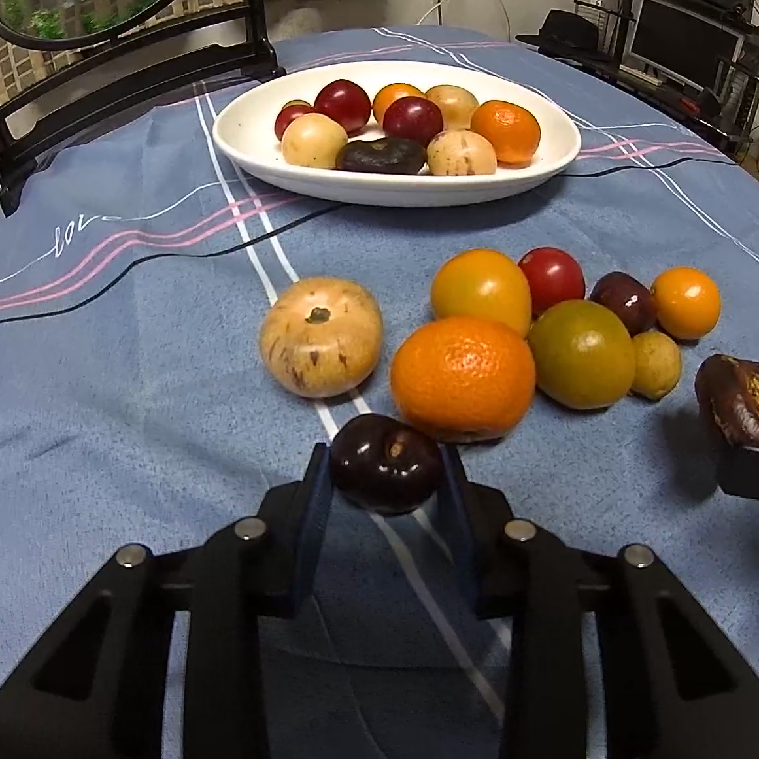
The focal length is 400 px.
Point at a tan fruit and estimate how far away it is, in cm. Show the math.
Location: (323, 330)
Opposite edges: (259, 337), (382, 337)
Span in the image = 382 - 259 = 123 px
Physical span ~ 4.2 cm
Depth = focal length * physical span / span in the image = 400 * 4.2 / 123 = 13.7 cm
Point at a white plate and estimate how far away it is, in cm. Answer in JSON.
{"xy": [243, 133], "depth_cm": 24.3}
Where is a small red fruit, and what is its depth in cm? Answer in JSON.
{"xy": [341, 100], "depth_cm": 23.4}
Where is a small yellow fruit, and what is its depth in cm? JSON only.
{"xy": [657, 354], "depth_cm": 12.7}
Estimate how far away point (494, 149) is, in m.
0.218
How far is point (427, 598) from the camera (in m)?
0.098
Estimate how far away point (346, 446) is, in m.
0.105
